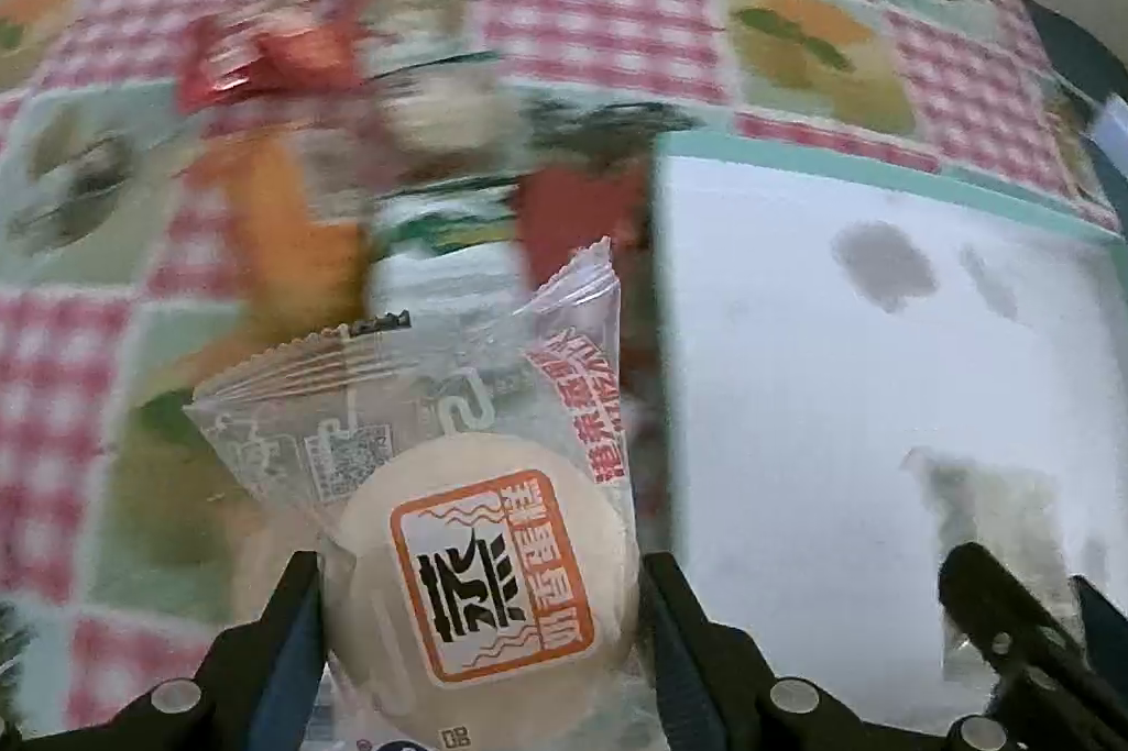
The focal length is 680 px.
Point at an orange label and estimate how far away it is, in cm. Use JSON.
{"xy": [489, 564], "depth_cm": 9.4}
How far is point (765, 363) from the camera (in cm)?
23.3
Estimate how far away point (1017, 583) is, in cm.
11.6
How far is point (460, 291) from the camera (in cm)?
18.6
